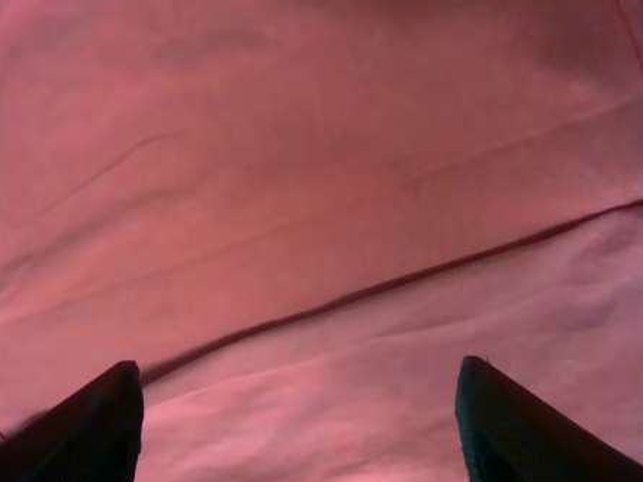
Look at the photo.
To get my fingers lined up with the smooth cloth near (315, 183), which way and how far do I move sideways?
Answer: 0.8 cm right
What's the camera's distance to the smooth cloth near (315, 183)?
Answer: 21.2 cm
